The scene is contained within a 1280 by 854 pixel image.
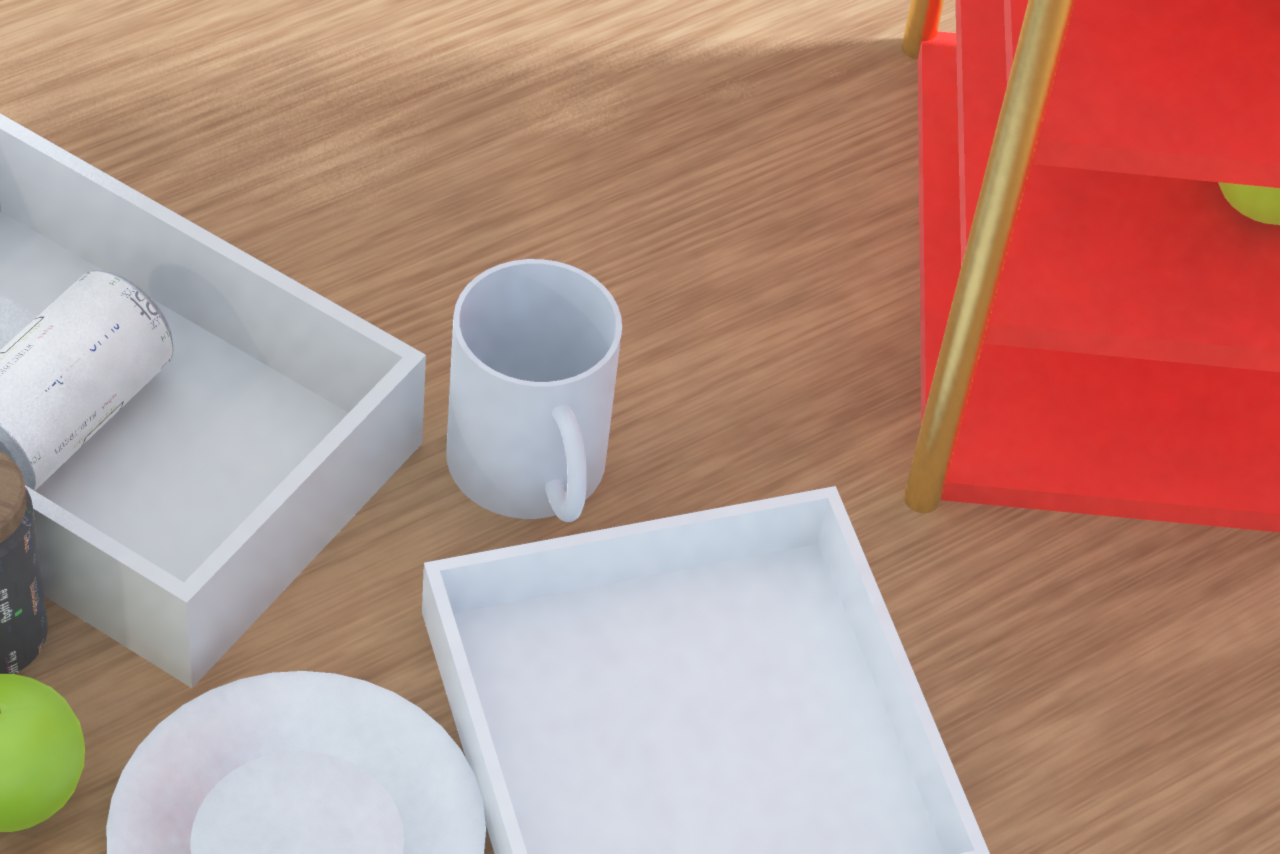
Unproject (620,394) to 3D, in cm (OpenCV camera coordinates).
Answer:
(-1.1, -1.8, 163.3)

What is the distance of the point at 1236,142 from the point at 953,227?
1.092ft

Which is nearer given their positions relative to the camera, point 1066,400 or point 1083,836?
point 1083,836

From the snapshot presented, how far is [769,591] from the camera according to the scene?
61.09 inches

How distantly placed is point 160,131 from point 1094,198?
55.9 cm

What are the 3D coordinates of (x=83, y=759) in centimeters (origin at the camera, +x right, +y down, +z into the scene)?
(-27.0, 16.1, 141.4)

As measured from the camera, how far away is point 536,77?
1.79 meters

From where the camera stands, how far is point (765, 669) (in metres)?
1.52

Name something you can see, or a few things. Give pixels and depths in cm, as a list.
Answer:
- can (77, 370): 153.0 cm

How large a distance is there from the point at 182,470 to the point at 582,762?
0.914 ft

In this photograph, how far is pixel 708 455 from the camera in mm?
1611

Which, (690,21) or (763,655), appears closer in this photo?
(763,655)

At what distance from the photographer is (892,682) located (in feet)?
4.89

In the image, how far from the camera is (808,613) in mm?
1545

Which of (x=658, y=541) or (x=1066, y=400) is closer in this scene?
(x=658, y=541)

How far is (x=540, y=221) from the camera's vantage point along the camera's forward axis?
1.71 m

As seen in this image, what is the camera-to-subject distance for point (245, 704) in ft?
4.81

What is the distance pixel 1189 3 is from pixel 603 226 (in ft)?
1.32
